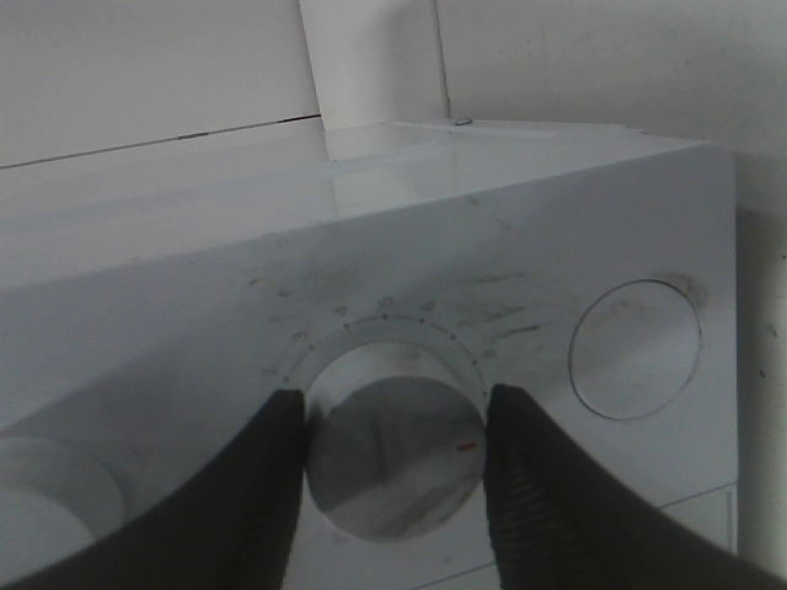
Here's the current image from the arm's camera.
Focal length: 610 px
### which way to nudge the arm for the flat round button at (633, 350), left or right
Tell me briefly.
Right, judging by the image.

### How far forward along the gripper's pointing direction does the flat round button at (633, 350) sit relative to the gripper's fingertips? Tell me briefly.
3.0 cm in the pointing direction.

